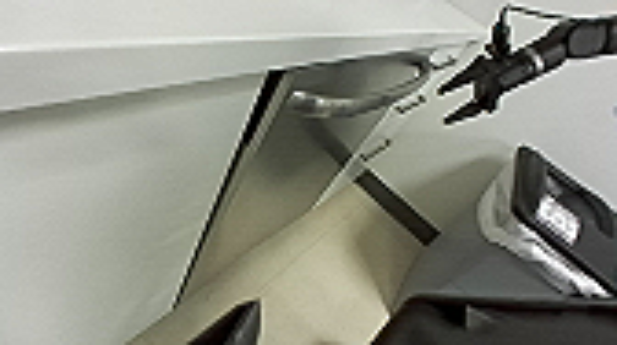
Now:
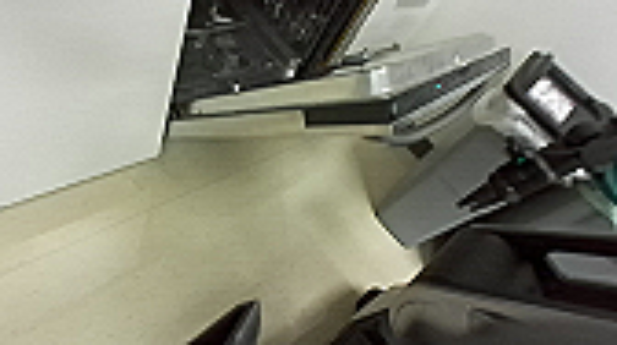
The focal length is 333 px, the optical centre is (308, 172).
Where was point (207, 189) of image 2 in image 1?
hidden
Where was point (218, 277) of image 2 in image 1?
out of view
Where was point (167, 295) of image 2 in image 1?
out of view
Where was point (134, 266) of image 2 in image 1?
out of view
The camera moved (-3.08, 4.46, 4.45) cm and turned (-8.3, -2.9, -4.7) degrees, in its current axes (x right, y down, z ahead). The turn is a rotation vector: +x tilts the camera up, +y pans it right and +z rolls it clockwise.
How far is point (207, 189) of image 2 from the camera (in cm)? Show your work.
In image 1: hidden, so can't triangulate
Depth ~ 106.4 cm
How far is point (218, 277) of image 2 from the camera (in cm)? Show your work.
In image 1: out of view, so can't triangulate
Depth ~ 92.9 cm
